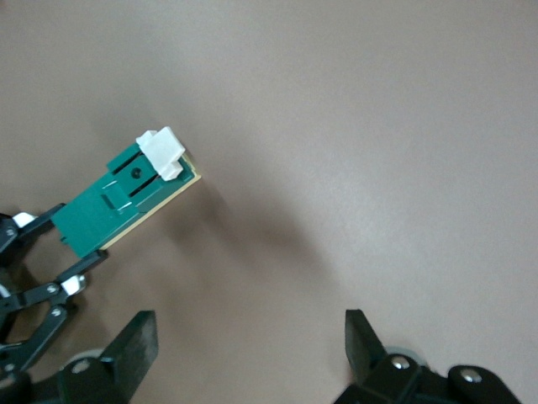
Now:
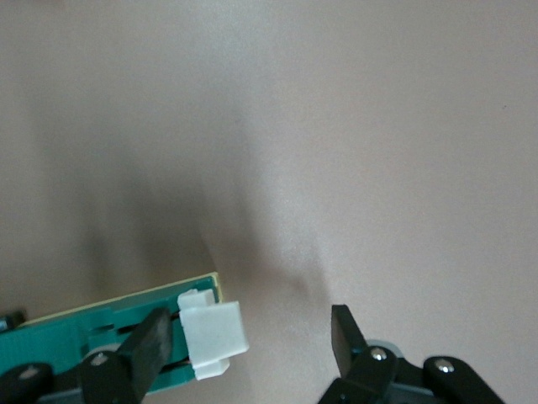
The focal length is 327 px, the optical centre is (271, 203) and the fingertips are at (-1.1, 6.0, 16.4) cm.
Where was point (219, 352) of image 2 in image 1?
[168, 157]
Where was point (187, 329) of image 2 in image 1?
[147, 154]
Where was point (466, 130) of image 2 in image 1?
out of view
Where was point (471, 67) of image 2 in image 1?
out of view
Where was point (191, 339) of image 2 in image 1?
[151, 158]
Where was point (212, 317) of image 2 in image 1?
[158, 140]
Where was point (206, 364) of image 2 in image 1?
[164, 168]
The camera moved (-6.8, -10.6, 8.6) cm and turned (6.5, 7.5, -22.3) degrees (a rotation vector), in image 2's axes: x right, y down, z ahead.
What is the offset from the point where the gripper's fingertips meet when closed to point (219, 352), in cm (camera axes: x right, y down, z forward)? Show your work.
Match in image 1: (168, 157)
Lens distortion: small
With the camera's turn undone = (168, 157) rotated by (-6.5, -7.5, 22.3) degrees = (141, 147)
Disparity in y = 147 - 352 = -205 px
Pixels from centre = 147 - 203 = -56 px
Depth = (focal length * move down - pixels from centre * move ahead) / disparity = (327 * (-10.6) - (-56) * 8.6) / (-205) = (-3466.2 - (-481.6)) / (-205) = -2984.6 / (-205) = 14.6 cm
Right of the camera = (x - centre x) * depth / focal length = (219 - 271) * 14.6 / 327 = -2.3 cm
Down from the camera = (y - centre y) * depth / focal length = (352 - 203) * 14.6 / 327 = 6.7 cm
From the fingertips = (right, down, depth) - fingertips = (-2.3, 6.7, 14.6) - (-1.1, 6.0, 16.4) = (-1.2, 0.7, -1.8) cm
If I closed now, would that point be between the fingertips? yes
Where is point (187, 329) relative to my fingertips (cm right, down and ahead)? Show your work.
Match in image 1: (147, 154)
Lens distortion: small
With the camera's turn undone = (147, 154) rotated by (-6.5, -7.5, 22.3) degrees = (122, 136)
Disparity in y = 136 - 329 = -193 px
Pixels from centre = 136 - 203 = -67 px
Depth = (focal length * move down - pixels from centre * move ahead) / disparity = (327 * (-10.6) - (-67) * 8.6) / (-193) = (-3466.2 - (-576.2)) / (-193) = -2890 / (-193) = 15.0 cm
Right of the camera = (x - centre x) * depth / focal length = (187 - 271) * 15.0 / 327 = -3.9 cm
Down from the camera = (y - centre y) * depth / focal length = (329 - 203) * 15.0 / 327 = 5.8 cm
From the fingertips = (right, down, depth) - fingertips = (-3.9, 5.8, 15.0) - (-1.1, 6.0, 16.4) = (-2.8, -0.2, -1.4) cm
If I closed now, would that point be between the fingertips? maybe
